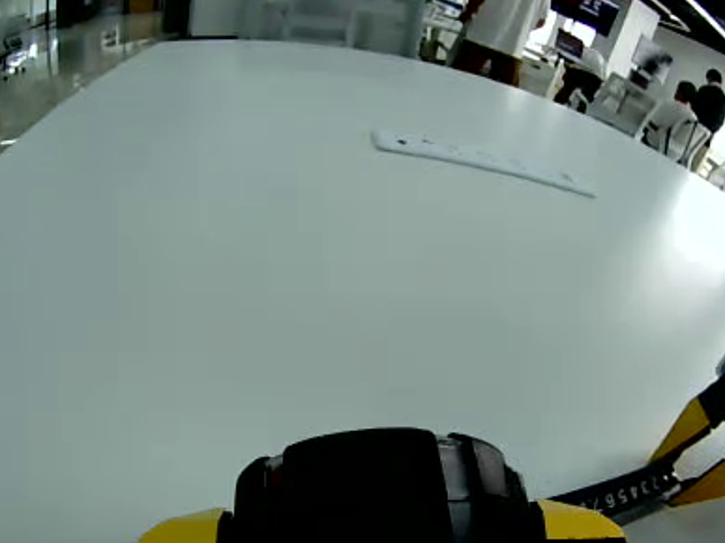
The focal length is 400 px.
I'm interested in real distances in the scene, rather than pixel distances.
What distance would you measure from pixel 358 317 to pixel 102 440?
143mm

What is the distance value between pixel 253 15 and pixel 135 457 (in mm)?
1165

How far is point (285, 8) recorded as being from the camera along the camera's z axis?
0.853 metres

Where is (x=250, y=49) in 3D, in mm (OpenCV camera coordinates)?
(-213, -413, 635)

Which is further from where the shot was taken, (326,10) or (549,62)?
(549,62)

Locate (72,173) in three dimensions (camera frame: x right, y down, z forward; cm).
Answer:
(-25.8, -9.4, 27.6)

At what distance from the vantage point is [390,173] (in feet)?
1.082

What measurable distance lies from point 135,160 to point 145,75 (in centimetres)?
30.1

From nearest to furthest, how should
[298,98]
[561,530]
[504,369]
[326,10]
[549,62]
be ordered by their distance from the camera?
[561,530], [504,369], [298,98], [326,10], [549,62]

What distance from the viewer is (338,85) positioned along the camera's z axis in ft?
1.651

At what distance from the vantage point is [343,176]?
313 mm

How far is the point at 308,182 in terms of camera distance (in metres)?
0.298

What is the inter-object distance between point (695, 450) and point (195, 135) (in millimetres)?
473

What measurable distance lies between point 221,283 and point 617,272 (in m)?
0.304

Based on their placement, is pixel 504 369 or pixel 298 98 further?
pixel 298 98

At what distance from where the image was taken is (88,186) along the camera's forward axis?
264 mm

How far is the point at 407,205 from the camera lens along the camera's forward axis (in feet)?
0.973

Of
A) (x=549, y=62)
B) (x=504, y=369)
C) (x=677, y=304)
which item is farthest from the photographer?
(x=549, y=62)

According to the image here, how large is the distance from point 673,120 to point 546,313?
336.5 cm

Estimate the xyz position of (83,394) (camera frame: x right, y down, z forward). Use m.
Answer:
(-0.135, 0.053, 0.149)

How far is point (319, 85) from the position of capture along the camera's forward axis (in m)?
0.491

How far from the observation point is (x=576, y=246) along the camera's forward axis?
30.4cm

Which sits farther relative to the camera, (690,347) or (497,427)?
(690,347)
